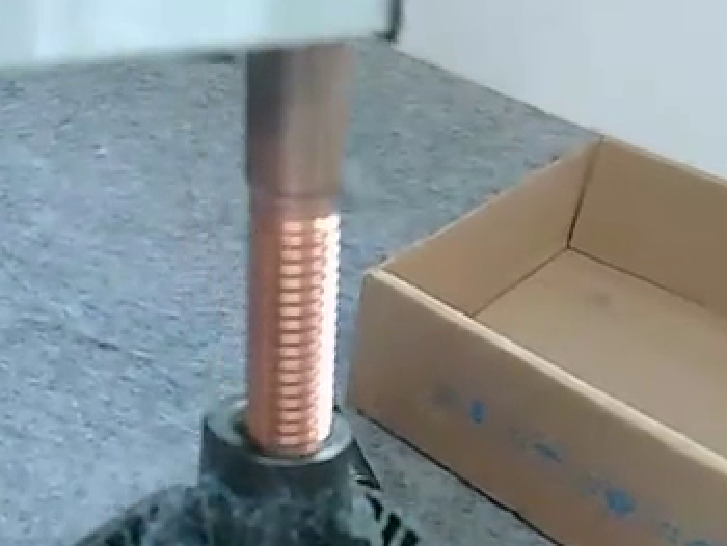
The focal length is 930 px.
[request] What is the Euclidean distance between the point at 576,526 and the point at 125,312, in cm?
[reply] roughly 17.0 centimeters
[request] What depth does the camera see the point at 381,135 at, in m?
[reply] roughly 0.474 meters
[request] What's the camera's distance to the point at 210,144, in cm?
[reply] roughly 44.8 centimeters
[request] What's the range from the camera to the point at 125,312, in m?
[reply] roughly 0.329 meters
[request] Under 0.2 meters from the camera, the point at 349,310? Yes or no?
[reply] no
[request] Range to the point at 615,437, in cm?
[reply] roughly 23.3 centimeters
